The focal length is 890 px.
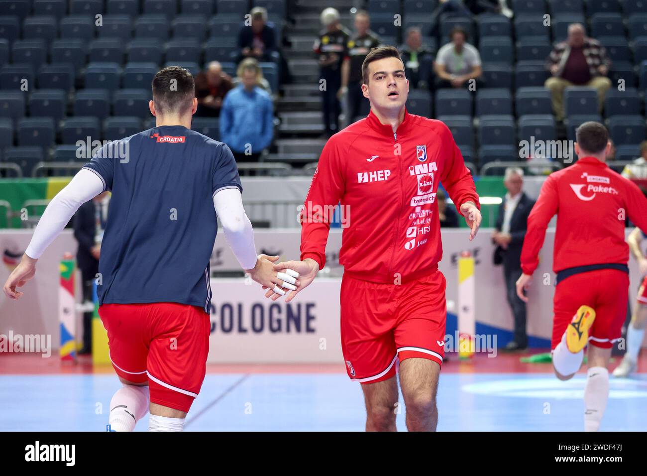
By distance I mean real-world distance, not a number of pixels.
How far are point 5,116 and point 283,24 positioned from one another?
17.8ft

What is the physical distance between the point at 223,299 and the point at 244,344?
2.00 feet

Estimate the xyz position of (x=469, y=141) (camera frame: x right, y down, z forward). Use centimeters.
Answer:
(224, -148, 1362)

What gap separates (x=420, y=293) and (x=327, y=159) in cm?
87

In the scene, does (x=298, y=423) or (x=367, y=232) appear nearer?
(x=367, y=232)

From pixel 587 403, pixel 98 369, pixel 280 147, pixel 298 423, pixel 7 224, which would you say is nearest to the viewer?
pixel 587 403

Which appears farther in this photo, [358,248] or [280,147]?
[280,147]

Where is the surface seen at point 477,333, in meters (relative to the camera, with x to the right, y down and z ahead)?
(2.01, 1.24, 11.55)

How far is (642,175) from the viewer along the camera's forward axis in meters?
11.6

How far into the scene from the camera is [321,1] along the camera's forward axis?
59.6ft

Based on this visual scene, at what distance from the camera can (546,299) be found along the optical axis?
11.5 meters

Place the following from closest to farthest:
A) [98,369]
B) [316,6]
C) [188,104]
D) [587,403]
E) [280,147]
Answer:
1. [188,104]
2. [587,403]
3. [98,369]
4. [280,147]
5. [316,6]

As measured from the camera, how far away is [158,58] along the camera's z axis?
16.0 meters

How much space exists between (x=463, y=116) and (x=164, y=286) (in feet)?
34.4

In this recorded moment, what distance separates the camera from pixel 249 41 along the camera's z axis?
14805mm

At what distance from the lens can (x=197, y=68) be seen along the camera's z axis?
15289 mm

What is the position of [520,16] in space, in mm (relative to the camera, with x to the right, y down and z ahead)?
(3564, -4006, 16031)

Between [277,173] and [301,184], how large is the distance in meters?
0.97

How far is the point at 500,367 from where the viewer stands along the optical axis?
33.5 ft

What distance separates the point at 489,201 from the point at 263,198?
3084 mm

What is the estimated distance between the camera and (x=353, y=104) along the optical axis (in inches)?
535

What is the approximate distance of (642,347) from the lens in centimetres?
1162
